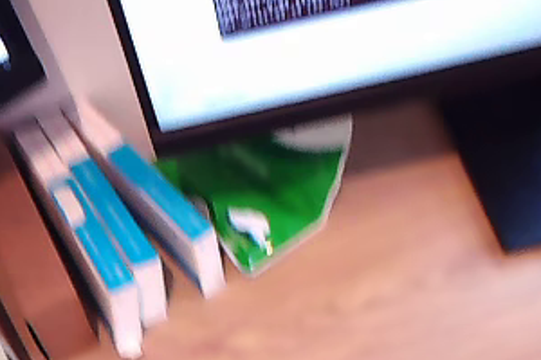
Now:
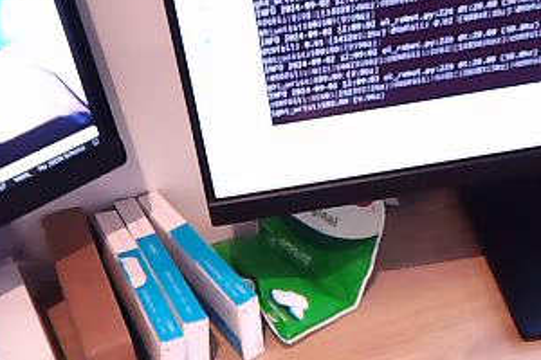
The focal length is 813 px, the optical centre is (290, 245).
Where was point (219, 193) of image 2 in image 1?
[163, 124]
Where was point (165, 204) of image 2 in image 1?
[96, 117]
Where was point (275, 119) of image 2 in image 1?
[223, 28]
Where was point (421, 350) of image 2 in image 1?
[396, 272]
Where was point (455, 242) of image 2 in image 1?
[427, 141]
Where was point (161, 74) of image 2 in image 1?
out of view
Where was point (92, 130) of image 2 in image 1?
out of view
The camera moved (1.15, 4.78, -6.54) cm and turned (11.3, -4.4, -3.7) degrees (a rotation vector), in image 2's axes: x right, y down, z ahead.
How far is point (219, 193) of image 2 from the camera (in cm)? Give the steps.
In image 1: (163, 124)
Lens distortion: small
With the camera's turn undone = (163, 124) rotated by (-11.3, 4.4, 3.7) degrees = (230, 280)
Shift in y = 280 - 193 = 87 px
Pixels from centre = 280 - 245 = 35 px
Depth = (focal length * move down - pixels from centre * move ahead) / shift = (813 * 4.78 - 35 * (-6.54)) / 87 = (3886.14 - (-228.9)) / 87 = 4115.04 / 87 = 47.3 cm
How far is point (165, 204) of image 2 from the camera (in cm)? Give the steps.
In image 1: (96, 117)
Lens distortion: small
With the camera's turn undone = (96, 117) rotated by (-11.3, 4.4, 3.7) degrees = (166, 269)
Shift in y = 269 - 204 = 65 px
Pixels from centre = 269 - 245 = 24 px
Depth = (focal length * move down - pixels from centre * move ahead) / shift = (813 * 4.78 - 24 * (-6.54)) / 65 = (3886.14 - (-156.96)) / 65 = 4043.1 / 65 = 62.2 cm
